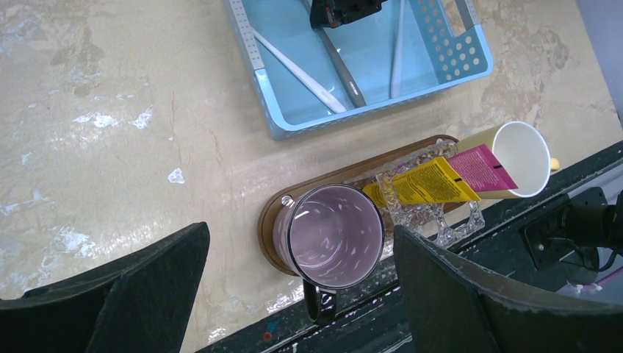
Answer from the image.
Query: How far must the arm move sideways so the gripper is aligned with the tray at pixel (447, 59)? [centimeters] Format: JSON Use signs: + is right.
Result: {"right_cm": 19.1}
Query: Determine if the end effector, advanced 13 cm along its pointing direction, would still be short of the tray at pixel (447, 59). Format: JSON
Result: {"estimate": true}
